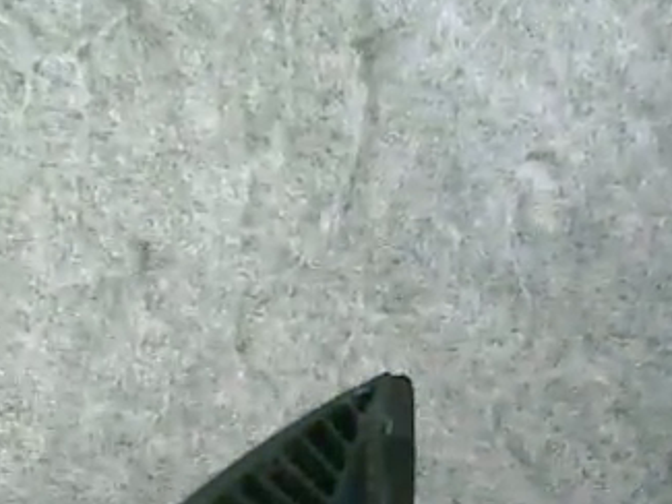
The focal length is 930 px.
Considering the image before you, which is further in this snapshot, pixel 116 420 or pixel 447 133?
pixel 116 420

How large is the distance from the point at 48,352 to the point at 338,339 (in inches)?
2.87

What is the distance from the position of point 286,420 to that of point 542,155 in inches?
3.83

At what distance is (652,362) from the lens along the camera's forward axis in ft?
0.781

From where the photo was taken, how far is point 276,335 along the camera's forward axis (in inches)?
9.65

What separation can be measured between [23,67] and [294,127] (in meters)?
0.063

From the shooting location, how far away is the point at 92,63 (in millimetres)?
229

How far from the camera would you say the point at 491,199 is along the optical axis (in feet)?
0.753

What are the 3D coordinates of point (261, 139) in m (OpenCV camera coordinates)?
(-0.018, -0.027, 0.230)

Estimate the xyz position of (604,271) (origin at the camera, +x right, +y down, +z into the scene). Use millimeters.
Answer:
(69, 5, 232)

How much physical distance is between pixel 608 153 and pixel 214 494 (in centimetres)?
15.2

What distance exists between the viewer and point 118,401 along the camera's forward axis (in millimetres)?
254

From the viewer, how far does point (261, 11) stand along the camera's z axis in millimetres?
222

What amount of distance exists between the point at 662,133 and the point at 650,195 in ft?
0.052

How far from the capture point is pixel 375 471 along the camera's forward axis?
11.8 cm

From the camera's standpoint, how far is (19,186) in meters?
0.239

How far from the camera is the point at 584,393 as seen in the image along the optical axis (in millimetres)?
242

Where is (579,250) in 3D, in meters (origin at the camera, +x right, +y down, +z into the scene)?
(0.062, 0.000, 0.231)

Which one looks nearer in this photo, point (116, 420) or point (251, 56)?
point (251, 56)

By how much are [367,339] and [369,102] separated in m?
0.062
